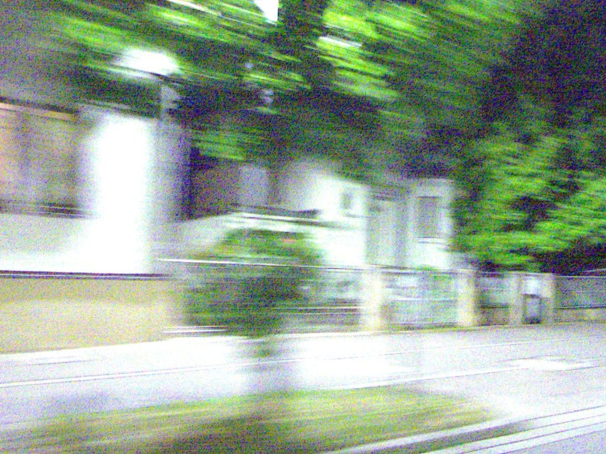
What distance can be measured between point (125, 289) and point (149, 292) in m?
0.39

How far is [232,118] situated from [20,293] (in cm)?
398

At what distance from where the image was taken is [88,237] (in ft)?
26.7

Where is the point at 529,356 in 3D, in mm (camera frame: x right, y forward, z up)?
(3520, 9679, -1979)

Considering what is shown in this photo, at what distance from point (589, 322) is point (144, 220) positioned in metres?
11.4

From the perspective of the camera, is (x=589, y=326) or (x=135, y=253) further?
(x=589, y=326)

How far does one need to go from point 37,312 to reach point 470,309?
32.0ft

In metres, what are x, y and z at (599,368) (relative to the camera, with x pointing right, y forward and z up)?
(4.17, 8.87, -1.96)

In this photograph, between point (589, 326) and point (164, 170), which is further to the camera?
point (589, 326)

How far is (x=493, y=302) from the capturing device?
47.3 feet

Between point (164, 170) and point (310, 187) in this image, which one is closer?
point (164, 170)

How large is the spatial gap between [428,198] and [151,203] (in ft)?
42.7

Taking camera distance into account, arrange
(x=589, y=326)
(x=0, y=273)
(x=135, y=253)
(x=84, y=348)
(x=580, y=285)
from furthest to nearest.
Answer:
(x=580, y=285) > (x=589, y=326) > (x=135, y=253) > (x=84, y=348) > (x=0, y=273)

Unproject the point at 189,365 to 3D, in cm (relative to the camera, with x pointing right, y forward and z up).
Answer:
(-145, 724, -170)

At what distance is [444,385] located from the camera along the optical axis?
23.3ft

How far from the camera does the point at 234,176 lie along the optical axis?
21.6 metres

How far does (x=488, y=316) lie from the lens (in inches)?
563

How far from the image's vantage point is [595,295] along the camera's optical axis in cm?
1746

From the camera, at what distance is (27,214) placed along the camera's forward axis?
7.59m

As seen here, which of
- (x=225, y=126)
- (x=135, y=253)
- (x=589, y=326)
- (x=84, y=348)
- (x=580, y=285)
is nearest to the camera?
(x=225, y=126)

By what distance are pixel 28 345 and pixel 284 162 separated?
15.4 feet

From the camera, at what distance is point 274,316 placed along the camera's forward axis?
15.2 ft

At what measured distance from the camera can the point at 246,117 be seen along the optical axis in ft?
17.3
